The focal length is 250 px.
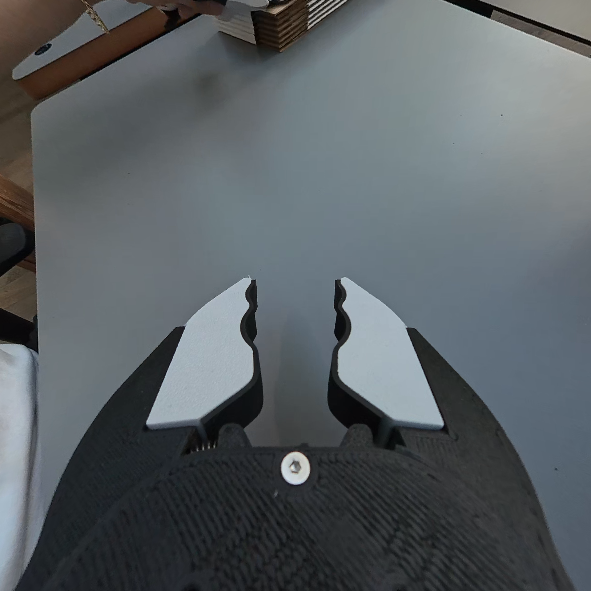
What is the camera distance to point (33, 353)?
0.286 metres

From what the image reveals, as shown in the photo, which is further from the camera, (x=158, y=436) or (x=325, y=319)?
(x=325, y=319)

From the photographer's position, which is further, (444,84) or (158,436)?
(444,84)

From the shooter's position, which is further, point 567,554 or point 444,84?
point 444,84

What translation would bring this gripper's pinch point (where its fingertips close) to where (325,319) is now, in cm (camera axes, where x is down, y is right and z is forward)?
(2.6, 2.3, 4.3)

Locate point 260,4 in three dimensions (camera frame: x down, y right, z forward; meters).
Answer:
(-0.347, -0.042, 0.296)

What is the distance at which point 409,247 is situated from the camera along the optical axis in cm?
19.6

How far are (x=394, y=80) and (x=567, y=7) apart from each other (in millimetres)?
191

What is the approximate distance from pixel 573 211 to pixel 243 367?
25.7cm

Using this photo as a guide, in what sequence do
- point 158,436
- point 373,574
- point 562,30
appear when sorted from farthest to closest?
point 562,30, point 158,436, point 373,574

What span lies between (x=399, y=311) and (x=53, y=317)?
31.6cm

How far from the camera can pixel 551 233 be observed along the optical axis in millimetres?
179

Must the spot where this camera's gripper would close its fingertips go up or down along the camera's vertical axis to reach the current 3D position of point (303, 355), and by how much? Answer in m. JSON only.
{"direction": "down", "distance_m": 0.051}

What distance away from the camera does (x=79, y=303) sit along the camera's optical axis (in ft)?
0.787

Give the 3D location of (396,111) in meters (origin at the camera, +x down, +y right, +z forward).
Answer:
(-0.190, 0.104, 0.256)

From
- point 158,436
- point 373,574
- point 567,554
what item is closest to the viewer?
point 373,574

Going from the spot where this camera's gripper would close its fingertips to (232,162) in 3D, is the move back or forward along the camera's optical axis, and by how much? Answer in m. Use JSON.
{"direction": "forward", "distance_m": 0.131}

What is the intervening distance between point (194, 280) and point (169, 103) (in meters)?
0.295

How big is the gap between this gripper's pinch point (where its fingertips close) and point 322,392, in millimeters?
80

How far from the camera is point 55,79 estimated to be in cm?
43.8

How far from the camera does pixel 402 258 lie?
0.636 ft

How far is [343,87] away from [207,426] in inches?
14.27

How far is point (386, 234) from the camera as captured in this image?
8.07 inches

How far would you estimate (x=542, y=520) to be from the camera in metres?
0.046

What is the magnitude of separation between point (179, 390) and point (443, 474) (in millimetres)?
67

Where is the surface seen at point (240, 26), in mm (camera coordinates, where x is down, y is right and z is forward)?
(-388, -79, 357)

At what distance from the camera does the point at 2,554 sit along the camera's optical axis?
0.575 feet
